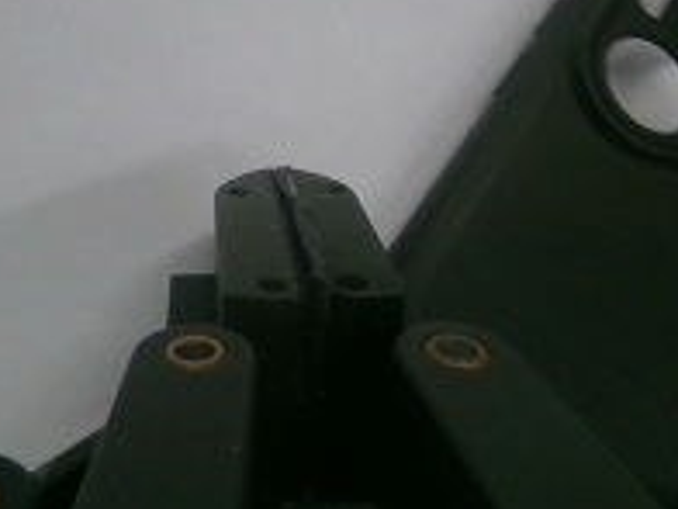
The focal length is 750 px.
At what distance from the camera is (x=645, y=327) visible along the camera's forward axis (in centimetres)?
12.5

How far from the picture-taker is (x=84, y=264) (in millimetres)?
104

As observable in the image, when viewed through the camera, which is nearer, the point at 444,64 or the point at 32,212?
the point at 32,212

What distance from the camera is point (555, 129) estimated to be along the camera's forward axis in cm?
12.7

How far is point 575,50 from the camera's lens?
12.9cm

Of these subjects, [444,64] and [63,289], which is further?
[444,64]

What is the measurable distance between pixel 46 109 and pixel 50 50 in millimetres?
10

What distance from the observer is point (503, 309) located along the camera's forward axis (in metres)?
0.12

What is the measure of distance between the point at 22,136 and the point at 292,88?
1.77 inches

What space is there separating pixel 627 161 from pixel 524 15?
3.6 centimetres

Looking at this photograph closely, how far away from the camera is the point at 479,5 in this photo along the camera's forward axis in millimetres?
145

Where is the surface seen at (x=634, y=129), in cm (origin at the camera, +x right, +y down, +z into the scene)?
(4.6, -2.0, 13.0)

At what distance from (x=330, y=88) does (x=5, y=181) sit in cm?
5.6

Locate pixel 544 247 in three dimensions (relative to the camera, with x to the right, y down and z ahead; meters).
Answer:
(0.030, -0.001, 0.121)

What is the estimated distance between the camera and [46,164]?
0.10m

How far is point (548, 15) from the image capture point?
149mm

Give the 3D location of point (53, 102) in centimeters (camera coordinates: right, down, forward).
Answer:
(-4.3, -2.3, 10.8)

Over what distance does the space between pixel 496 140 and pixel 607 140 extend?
0.02 metres

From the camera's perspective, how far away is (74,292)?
10.3 centimetres

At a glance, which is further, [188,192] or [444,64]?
[444,64]

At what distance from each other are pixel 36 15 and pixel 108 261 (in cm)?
4.1
